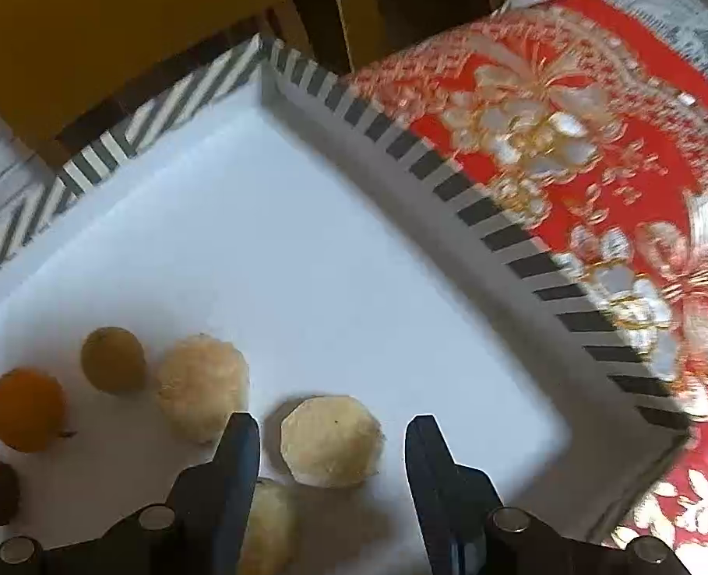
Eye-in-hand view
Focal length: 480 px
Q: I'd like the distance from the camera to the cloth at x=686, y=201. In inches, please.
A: 6.7 inches, roughly.
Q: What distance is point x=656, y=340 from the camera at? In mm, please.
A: That's 149 millimeters.
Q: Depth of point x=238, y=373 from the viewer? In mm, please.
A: Somewhere near 148 millimeters.
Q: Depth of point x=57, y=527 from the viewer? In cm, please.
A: 14.4 centimeters or so.
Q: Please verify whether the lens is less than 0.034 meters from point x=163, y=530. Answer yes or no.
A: No.
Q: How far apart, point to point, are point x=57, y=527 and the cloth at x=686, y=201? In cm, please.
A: Just about 29.5 centimeters.
